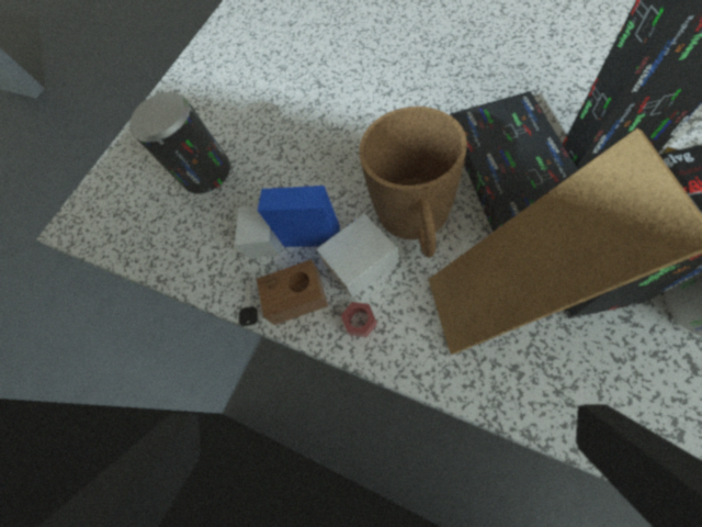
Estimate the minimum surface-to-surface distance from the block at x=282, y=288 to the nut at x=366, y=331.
around 2.3 centimeters
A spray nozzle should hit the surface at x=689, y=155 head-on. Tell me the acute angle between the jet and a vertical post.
around 0°
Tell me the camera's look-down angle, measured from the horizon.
around 64°
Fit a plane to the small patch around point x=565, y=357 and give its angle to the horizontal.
around 0°
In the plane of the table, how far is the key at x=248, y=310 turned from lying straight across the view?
around 84°
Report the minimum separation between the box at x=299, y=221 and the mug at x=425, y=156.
around 4.1 centimeters
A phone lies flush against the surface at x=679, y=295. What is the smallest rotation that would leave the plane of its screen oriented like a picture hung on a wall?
around 8°
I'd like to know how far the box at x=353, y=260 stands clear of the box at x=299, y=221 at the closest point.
around 0.6 centimeters
